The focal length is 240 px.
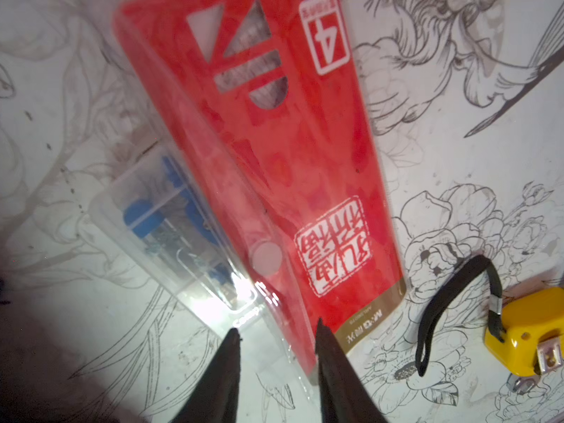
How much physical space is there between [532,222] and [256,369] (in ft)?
0.65

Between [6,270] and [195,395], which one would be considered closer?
[195,395]

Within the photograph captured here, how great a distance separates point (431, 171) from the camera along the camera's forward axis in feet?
0.42

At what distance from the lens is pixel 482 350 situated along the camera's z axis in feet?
0.64

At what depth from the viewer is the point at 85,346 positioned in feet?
0.38

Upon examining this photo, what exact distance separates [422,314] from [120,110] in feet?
0.66

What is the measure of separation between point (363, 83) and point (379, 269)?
0.280 ft

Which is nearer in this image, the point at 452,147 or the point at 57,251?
the point at 57,251

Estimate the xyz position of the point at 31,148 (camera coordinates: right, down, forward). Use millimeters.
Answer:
(-92, -22, 85)

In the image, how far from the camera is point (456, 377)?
0.657 ft

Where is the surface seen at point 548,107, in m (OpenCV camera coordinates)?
(0.145, -0.053, 0.132)

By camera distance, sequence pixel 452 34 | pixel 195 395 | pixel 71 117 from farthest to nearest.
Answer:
1. pixel 452 34
2. pixel 71 117
3. pixel 195 395

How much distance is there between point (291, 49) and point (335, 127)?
32 mm

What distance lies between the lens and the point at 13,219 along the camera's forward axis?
0.301ft

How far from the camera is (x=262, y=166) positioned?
0.09m

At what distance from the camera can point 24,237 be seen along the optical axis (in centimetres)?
9.5

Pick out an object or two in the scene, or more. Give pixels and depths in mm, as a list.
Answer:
- red pack (294, 165): 93 mm

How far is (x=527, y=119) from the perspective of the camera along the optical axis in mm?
131
